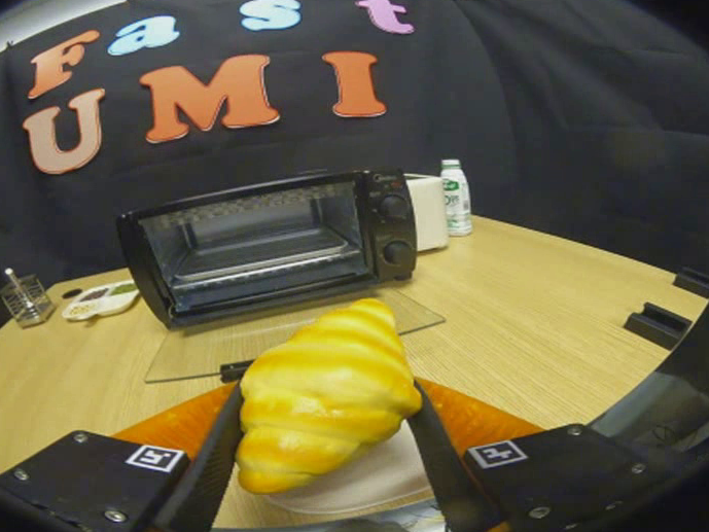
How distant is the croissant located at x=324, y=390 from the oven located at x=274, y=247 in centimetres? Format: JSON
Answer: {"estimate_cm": 42.2}
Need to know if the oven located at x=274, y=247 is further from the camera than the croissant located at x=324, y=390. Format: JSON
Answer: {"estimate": true}
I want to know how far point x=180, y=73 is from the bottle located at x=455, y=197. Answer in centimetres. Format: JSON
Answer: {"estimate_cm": 83.1}
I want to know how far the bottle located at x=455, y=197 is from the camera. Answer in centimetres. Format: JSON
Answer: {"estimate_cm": 65.8}
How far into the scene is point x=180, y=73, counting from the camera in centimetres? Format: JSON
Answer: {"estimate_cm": 70.4}
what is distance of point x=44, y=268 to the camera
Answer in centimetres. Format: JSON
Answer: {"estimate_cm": 76.0}
